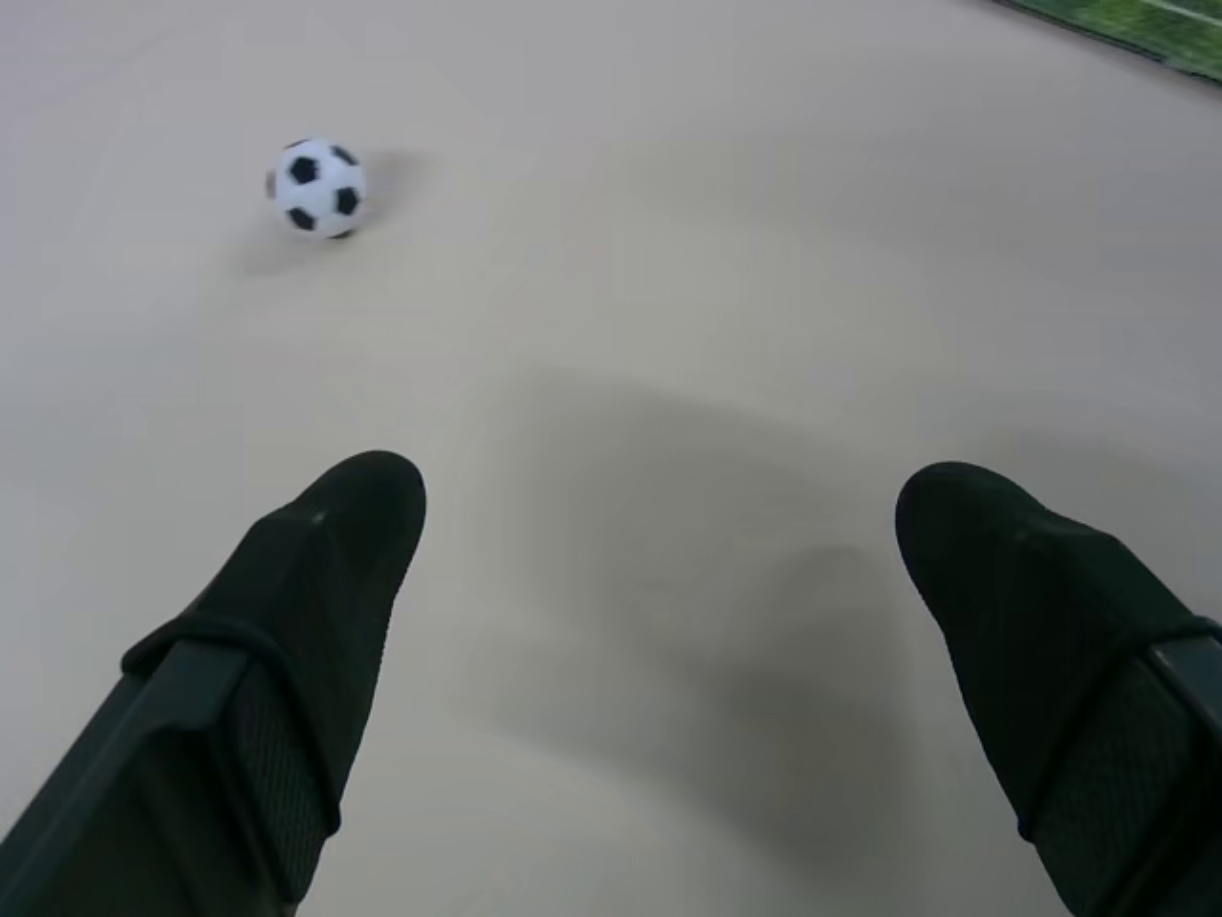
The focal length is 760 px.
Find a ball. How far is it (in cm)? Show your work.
Location: (316, 186)
Edges: (319, 138), (319, 237)
Size in pixels = 237 − 138 = 99 px
Physical size ≈ 2.6 cm
Distance = focal length × physical size / size in pixels = 760 × 2.6 / 99 = 20.0 cm
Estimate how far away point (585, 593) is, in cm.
12.6
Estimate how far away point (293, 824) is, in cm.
6.6
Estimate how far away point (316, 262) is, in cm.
19.4
